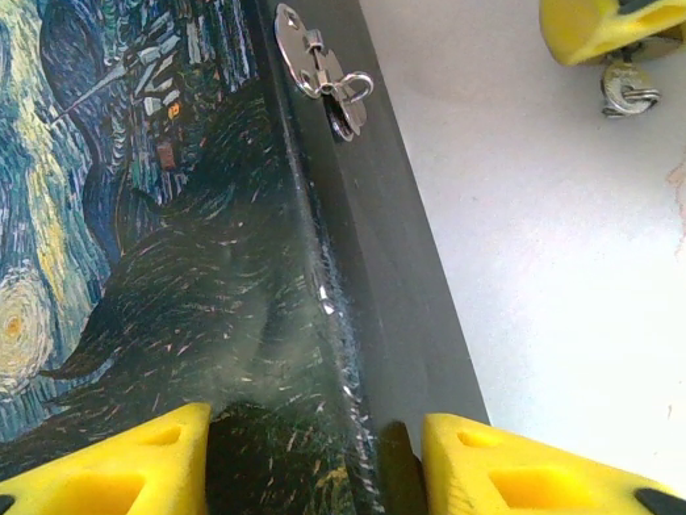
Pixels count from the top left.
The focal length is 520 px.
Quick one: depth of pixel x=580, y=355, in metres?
0.142m
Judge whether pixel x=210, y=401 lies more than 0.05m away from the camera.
yes
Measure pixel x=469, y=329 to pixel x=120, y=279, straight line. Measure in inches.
3.9in
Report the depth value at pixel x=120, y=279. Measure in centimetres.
11.8cm
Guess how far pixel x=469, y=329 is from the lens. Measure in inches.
6.1in
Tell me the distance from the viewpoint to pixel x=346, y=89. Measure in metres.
0.114m
